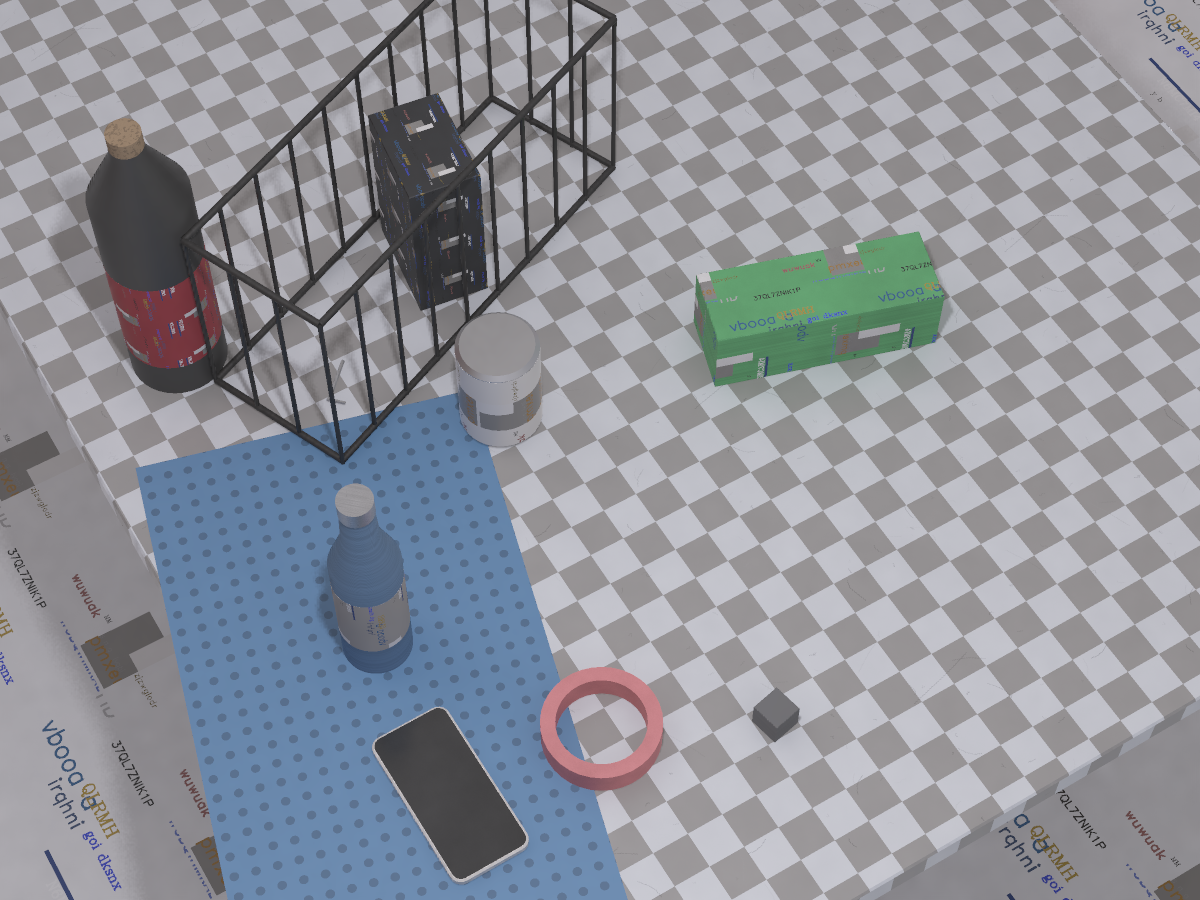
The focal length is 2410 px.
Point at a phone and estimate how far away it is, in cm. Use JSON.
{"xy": [450, 795], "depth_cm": 195.7}
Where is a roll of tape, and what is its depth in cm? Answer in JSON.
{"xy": [602, 685], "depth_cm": 200.4}
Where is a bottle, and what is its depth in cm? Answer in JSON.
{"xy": [153, 262], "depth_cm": 201.6}
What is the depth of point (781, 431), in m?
2.16
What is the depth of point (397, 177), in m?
2.10
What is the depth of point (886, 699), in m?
2.01
